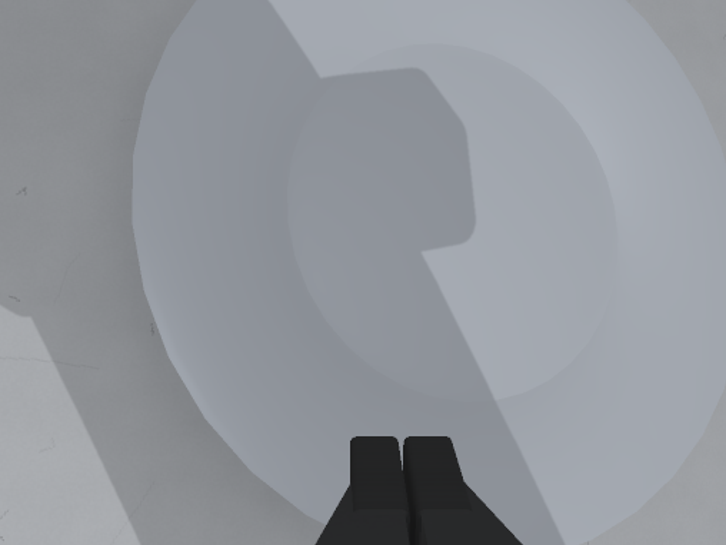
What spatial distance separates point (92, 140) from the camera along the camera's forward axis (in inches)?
7.55

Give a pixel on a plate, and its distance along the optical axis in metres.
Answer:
[438,219], 0.223 metres

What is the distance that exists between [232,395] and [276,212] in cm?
5.8

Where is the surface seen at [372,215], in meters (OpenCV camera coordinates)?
(0.003, -0.019, 0.215)

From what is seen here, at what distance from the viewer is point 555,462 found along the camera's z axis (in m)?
0.21

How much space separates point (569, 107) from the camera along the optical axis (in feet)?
0.82

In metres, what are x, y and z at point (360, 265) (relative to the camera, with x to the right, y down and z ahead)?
(-0.001, -0.002, 0.210)

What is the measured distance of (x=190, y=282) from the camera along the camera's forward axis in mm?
182

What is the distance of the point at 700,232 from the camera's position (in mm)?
251

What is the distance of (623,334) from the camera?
237 millimetres

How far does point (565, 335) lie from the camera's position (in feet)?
0.76

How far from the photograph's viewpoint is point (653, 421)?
8.99 inches

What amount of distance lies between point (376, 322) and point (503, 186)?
0.07m

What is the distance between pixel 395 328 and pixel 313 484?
0.180 feet
